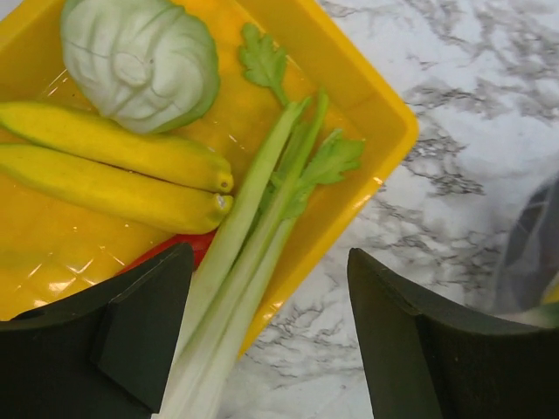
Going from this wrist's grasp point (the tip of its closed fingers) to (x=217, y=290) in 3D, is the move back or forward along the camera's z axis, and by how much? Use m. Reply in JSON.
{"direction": "forward", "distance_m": 0.075}

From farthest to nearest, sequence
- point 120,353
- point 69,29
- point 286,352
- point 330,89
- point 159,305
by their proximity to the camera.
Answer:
point 286,352 > point 330,89 > point 69,29 > point 159,305 > point 120,353

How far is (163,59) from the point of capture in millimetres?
190

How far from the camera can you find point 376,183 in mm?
264

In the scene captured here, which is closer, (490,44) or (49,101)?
(49,101)

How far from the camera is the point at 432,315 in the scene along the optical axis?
0.08 m

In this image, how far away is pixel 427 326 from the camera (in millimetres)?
69

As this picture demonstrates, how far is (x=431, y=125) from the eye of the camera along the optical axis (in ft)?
1.14

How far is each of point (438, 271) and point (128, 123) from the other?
323 millimetres

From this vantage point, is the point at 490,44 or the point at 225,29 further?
the point at 490,44

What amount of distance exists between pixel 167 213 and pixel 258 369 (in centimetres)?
17.3

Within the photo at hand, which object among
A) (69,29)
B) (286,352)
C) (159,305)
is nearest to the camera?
(159,305)

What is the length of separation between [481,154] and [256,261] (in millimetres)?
284

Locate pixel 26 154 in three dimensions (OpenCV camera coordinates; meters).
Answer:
(-0.169, -0.040, 0.224)

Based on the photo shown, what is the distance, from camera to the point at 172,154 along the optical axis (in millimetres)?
241

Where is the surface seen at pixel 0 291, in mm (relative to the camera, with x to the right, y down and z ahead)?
(-211, 58, 254)

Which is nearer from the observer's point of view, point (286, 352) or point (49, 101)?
point (49, 101)

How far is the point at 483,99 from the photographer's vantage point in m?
0.36

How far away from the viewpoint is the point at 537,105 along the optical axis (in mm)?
382

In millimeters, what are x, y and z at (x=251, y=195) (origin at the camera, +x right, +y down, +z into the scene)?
(-21, -13, 244)

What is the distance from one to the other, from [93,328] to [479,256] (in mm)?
397

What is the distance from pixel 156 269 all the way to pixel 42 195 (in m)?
0.20

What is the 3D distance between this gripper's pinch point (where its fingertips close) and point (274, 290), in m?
0.11

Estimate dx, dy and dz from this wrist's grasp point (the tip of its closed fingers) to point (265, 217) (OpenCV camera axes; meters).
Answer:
(-0.005, -0.016, 0.095)

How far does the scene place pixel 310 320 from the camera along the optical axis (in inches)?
12.80

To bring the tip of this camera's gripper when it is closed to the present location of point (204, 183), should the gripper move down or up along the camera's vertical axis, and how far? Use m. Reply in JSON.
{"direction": "up", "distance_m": 0.040}

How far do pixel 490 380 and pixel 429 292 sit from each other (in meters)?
0.04
